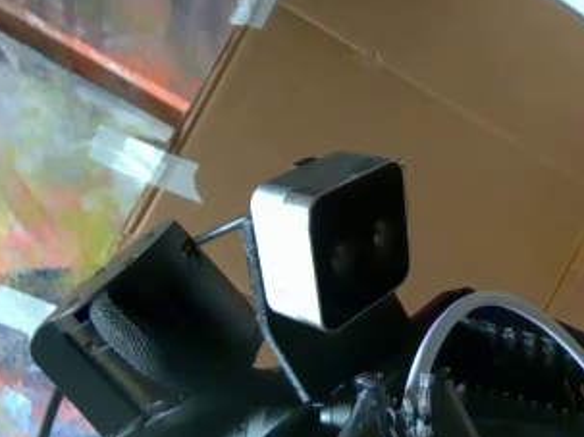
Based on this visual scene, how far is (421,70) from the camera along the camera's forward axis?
88.3cm

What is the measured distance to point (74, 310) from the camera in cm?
23.4

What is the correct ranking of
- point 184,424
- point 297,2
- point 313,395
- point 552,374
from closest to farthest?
point 552,374
point 313,395
point 184,424
point 297,2

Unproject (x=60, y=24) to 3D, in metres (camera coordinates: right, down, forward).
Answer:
(-0.301, -0.260, 0.883)

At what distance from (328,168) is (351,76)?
72.8 centimetres

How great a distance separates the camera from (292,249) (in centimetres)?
17.2

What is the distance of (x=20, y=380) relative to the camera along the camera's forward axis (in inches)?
36.16

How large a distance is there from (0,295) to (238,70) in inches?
17.24

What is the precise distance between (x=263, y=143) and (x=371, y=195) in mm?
724

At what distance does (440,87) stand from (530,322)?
2.450ft

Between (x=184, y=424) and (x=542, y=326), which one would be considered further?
(x=184, y=424)

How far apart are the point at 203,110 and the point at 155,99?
0.217 ft

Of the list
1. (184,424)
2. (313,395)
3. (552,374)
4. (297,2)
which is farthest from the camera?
(297,2)

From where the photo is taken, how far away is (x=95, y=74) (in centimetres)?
88.9

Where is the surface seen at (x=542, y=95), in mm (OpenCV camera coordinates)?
(376, -185, 888)

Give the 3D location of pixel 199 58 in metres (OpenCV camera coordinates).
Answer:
(-0.123, -0.221, 0.888)

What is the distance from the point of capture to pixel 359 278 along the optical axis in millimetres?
181

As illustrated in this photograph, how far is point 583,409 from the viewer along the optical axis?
15.5 cm

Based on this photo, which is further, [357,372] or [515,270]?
[515,270]

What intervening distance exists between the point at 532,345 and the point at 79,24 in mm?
846

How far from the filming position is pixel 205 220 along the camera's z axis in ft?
2.958

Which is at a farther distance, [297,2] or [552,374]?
[297,2]

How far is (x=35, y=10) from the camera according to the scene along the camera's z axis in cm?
88.1
